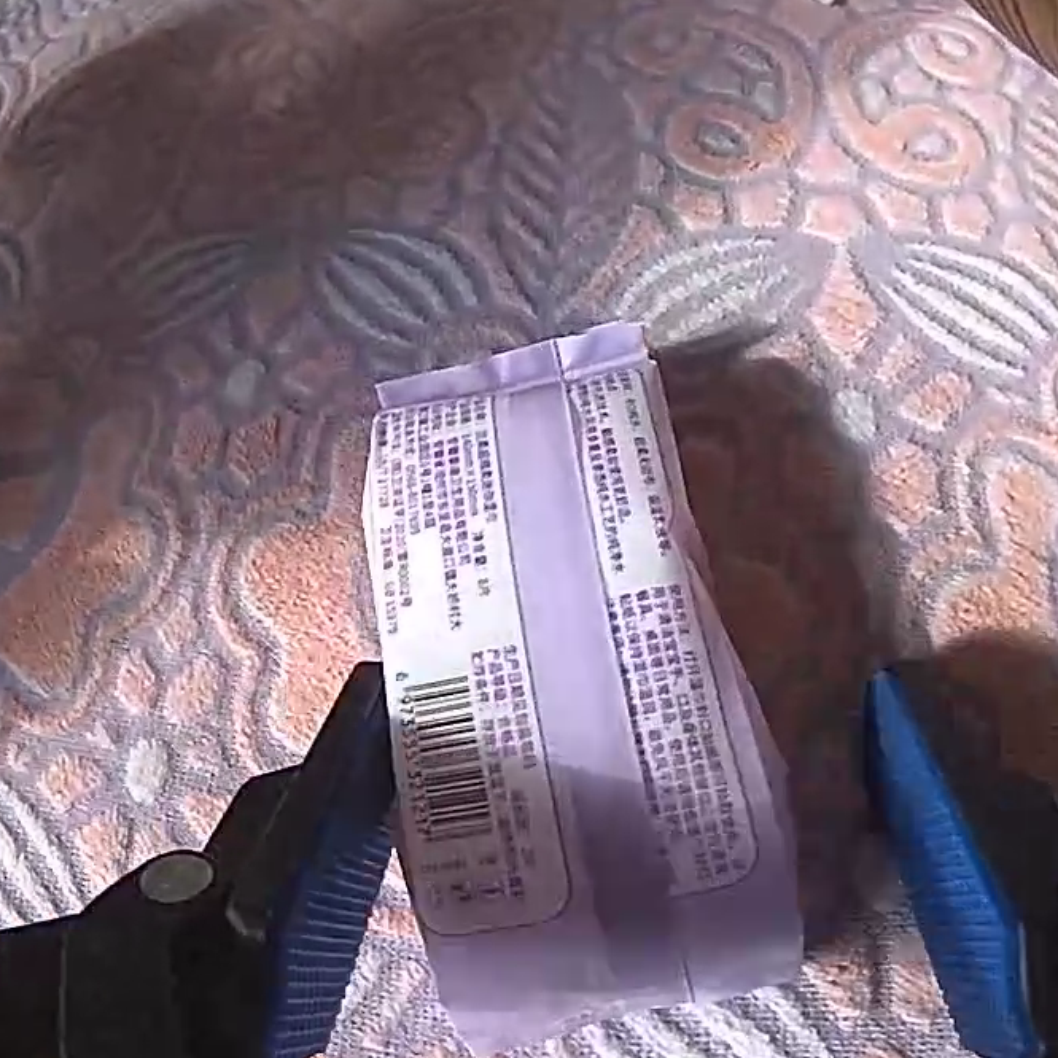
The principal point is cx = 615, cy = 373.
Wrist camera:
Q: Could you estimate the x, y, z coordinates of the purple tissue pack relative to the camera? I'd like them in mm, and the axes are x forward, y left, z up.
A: (96, 3, -43)
